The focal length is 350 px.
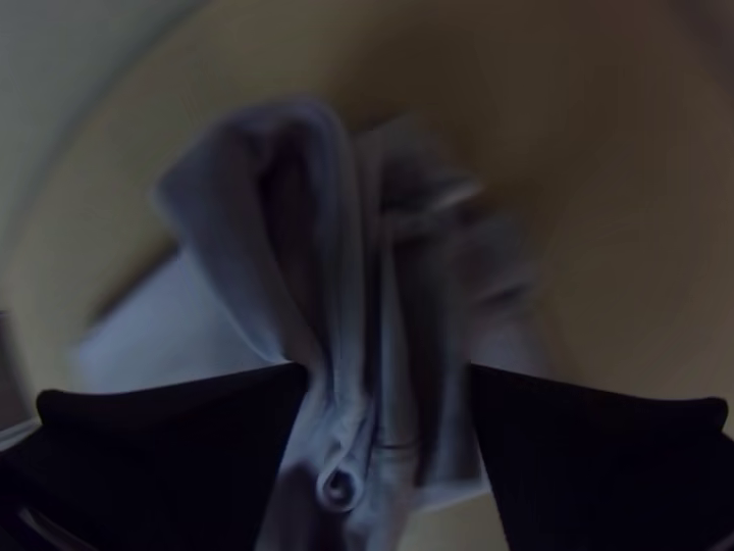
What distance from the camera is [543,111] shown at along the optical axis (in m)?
0.156

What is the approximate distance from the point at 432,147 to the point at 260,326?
122 millimetres

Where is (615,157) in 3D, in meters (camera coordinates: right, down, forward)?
(0.132, -0.064, 0.147)

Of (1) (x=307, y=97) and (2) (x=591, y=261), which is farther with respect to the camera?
(1) (x=307, y=97)

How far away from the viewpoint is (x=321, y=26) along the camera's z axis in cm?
18.2

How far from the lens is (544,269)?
16.0 centimetres

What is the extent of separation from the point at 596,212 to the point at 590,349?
2.82 inches

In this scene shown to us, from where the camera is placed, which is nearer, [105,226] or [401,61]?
[401,61]

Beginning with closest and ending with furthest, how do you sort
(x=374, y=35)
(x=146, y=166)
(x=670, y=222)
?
(x=670, y=222)
(x=374, y=35)
(x=146, y=166)

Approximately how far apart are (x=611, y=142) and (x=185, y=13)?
0.319 m

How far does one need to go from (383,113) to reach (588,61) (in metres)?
0.128

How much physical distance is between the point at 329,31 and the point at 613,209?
195 millimetres

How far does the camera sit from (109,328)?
0.777 ft

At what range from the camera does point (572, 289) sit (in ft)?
0.514

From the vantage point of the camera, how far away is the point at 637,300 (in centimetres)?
14.7

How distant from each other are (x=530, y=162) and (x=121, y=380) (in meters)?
0.336

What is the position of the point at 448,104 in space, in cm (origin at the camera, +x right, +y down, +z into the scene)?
(4.2, -9.1, 16.8)

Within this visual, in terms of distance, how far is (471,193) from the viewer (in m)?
0.163

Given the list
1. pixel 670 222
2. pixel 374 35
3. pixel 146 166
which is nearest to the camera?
pixel 670 222

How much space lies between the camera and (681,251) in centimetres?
13.8

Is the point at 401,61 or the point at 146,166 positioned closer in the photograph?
the point at 401,61

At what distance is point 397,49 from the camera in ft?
0.566

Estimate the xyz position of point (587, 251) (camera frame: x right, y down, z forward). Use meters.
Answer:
(0.112, -0.013, 0.154)
